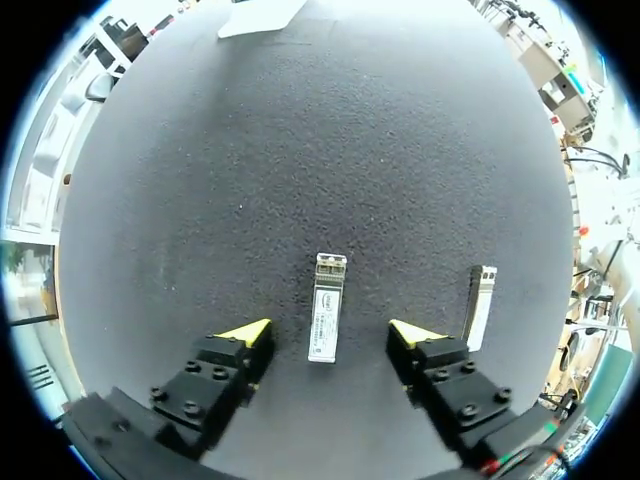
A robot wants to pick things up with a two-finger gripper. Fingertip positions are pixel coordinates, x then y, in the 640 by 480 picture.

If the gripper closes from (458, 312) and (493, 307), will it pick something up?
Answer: Yes

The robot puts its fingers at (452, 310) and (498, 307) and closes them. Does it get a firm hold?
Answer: Yes

